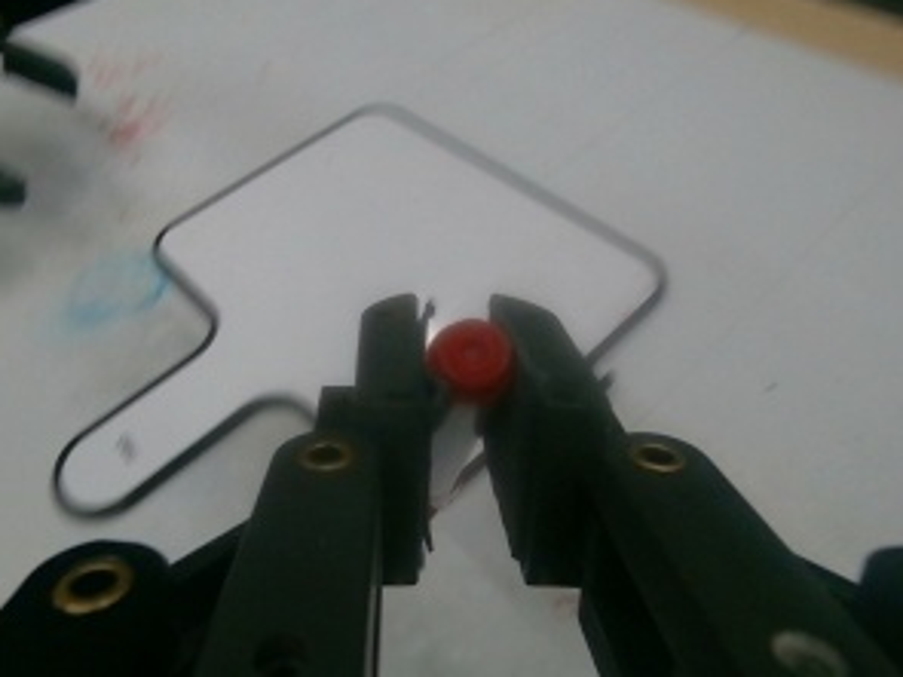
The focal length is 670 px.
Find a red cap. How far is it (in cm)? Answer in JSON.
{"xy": [469, 350], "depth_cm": 9.0}
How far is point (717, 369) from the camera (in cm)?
26.6
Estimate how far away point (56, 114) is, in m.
0.420
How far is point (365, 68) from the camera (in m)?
0.421
